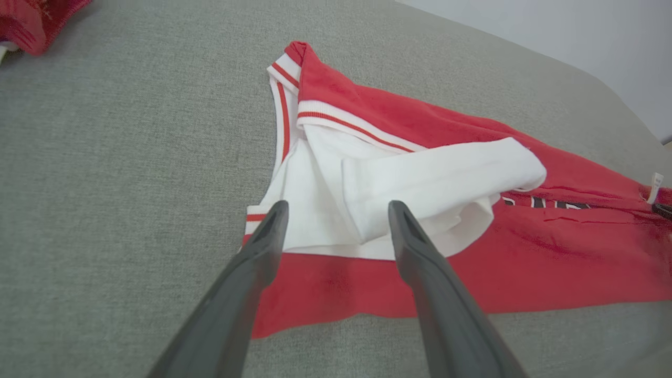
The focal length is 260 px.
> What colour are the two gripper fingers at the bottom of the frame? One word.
Grey
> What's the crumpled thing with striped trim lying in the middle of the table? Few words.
A piece of clothing
> Are the camera and the spot at (x=106, y=71) separated by more than 120 mm?
yes
> I want to know how far the red jersey at (x=525, y=263) is from the spot at (x=195, y=238). Answer in a sentence.
It's about 213 mm.
> What's the z-distance of the spot at (x=209, y=164) from the camera? Tell me briefly.
About 142 mm from the camera.
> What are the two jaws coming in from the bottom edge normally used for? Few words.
Gripping and picking up objects
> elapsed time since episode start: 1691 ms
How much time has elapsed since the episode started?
1691 ms have elapsed since the episode started.
